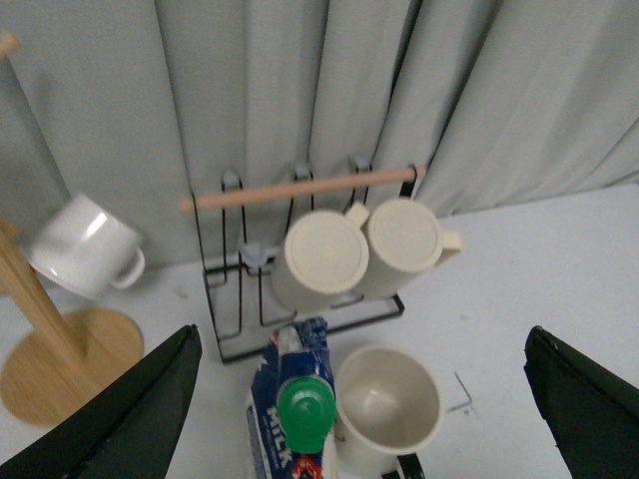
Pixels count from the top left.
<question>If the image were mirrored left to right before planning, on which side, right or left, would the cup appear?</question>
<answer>right</answer>
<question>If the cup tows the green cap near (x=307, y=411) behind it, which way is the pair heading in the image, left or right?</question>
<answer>left</answer>
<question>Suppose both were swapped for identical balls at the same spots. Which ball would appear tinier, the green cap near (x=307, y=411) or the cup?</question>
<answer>the cup</answer>
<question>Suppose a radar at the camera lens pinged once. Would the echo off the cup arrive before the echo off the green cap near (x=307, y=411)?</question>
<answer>no</answer>
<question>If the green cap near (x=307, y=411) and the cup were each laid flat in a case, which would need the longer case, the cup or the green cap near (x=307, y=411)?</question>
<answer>the cup</answer>
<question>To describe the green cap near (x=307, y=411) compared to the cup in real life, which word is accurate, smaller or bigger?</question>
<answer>smaller</answer>
